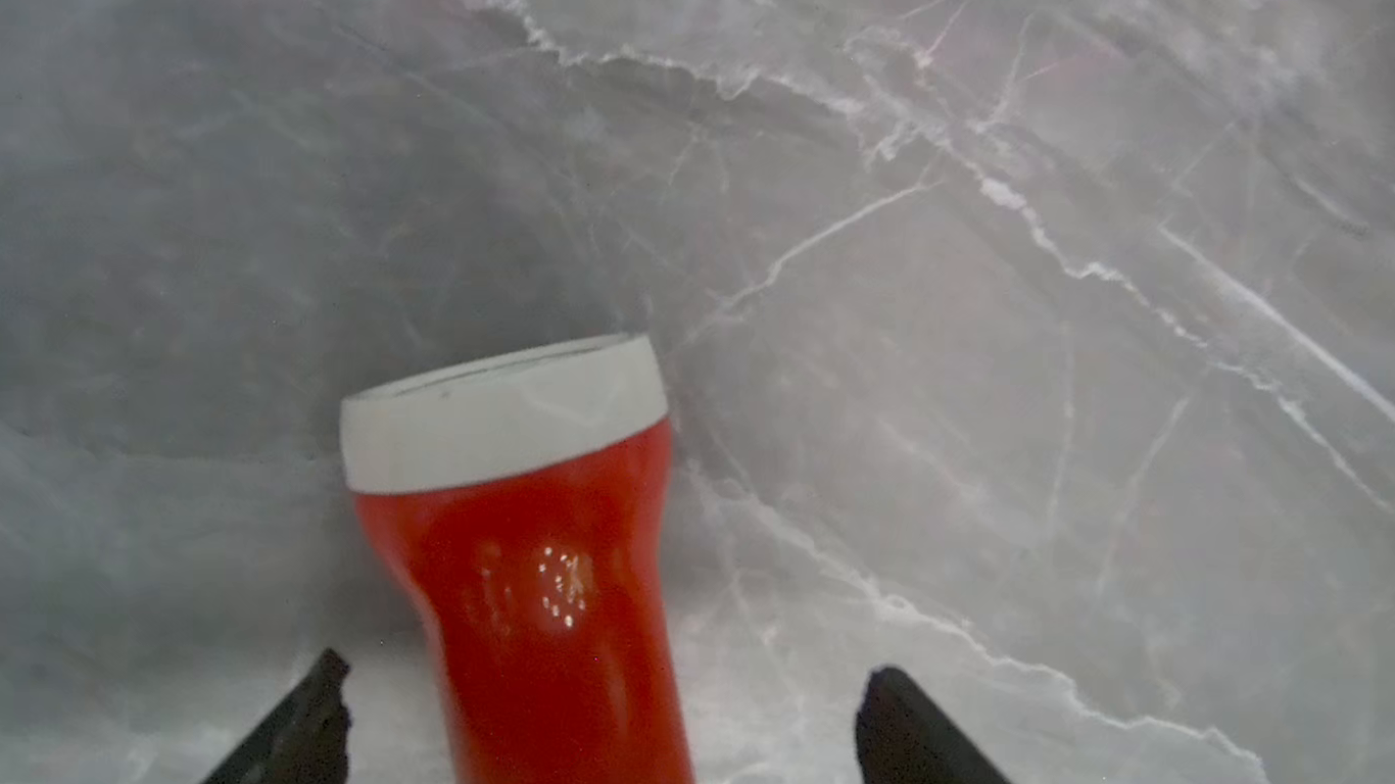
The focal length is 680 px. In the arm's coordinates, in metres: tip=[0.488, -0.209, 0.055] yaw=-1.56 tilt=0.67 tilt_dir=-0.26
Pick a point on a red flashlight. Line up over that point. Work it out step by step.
Red flashlight: pixel (551, 602)
Where the gripper would land: (616, 697)
Offset right in the image: about -0.010 m
Offset up in the image: about 0.013 m
Image right, in the arm's axes = (cos(yaw), sin(yaw)) = (cos(-1.56), sin(-1.56)) = (0.011, -1.000)
Image up, in the arm's axes = (-sin(yaw), cos(yaw)) = (1.000, 0.011)
Move = offset right * image right + offset up * image up = -0.010 * (0.011, -1.000) + 0.013 * (1.000, 0.011) = (0.013, 0.010) m
Goal = tip + move = (0.488, -0.209) + (0.013, 0.010) = (0.501, -0.199) m
Distance to move = sqrt(0.013^2 + 0.010^2) = 0.016 m
Already lined up (within 0.02 m)? 0.016 < 0.02, so yes
